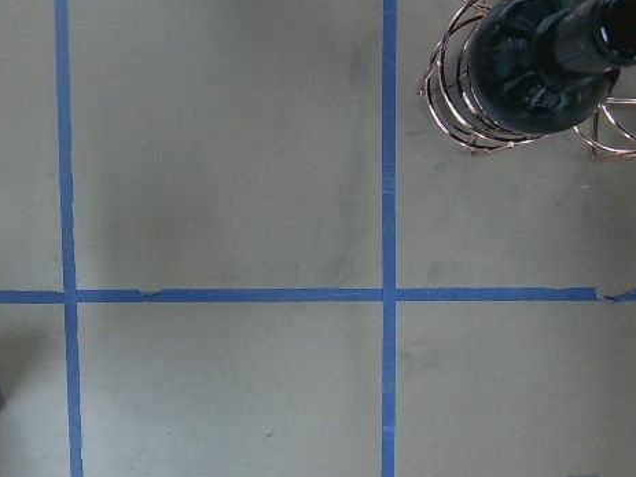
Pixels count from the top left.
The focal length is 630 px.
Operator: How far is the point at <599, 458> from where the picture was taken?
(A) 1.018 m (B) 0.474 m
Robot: (B)
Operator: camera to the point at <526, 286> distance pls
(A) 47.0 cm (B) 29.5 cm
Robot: (A)
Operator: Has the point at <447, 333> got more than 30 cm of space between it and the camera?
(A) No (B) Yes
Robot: (B)
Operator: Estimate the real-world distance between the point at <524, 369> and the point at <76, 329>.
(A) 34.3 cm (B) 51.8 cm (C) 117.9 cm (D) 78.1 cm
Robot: (A)
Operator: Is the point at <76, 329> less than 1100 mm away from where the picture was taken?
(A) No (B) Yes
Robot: (B)
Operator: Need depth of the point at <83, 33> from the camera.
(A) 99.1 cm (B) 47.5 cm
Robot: (B)
